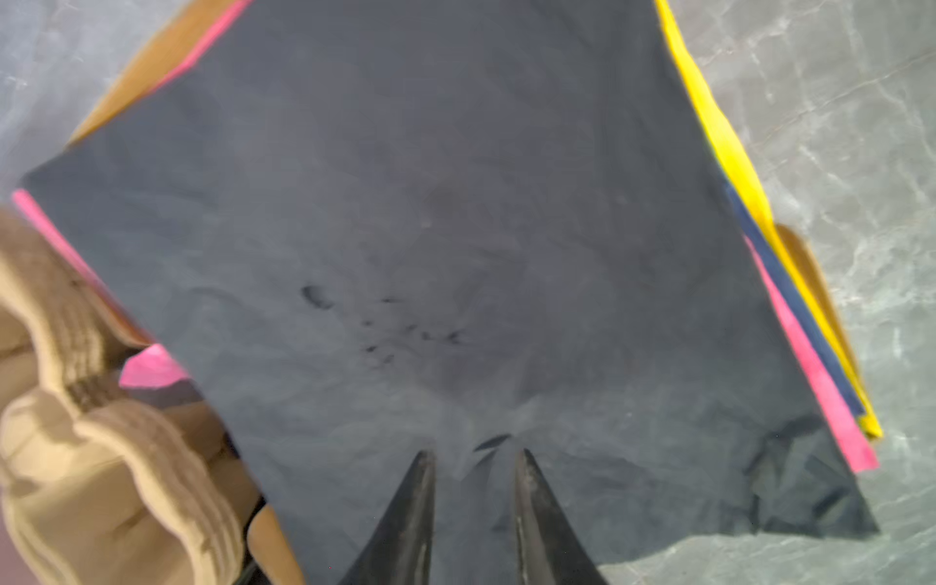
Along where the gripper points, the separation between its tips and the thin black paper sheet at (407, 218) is 57 mm.
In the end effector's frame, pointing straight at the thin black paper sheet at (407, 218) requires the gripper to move up.
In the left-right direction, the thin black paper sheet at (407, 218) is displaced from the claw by 24 mm left.
